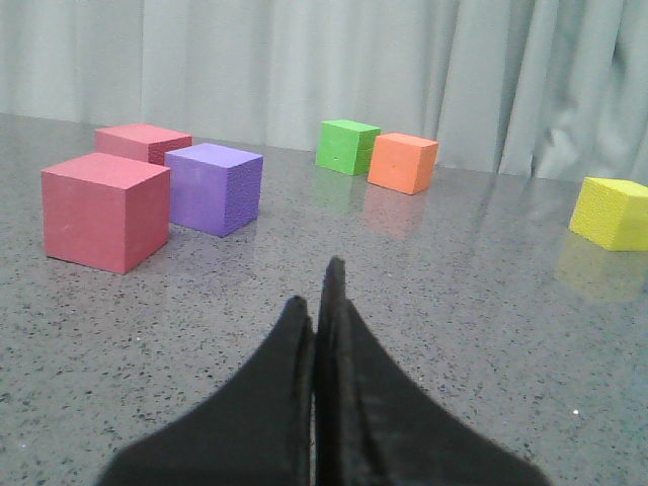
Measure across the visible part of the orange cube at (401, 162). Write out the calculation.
Actual size ≈ 8.0 cm
Edges: (371, 156), (433, 169)
Apparent size = √((433 − 371)² + (169 − 156)²) = 63 px
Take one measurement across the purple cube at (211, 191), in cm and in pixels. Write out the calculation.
Actual size ≈ 7.9 cm
Edges: (208, 232), (215, 145)
Apparent size = √((215 − 208)² + (232 − 145)²) = 87 px
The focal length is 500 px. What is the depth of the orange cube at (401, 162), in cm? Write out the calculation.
Depth = focal length × actual size / apparent size = 500 × 8.0 / 63 = 63.5 cm
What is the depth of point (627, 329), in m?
0.354
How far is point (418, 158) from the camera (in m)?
0.586
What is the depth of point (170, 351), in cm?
26.5
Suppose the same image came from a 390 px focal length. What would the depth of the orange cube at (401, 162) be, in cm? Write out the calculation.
Depth = focal length × actual size / apparent size = 390 × 8.0 / 63 = 49.5 cm
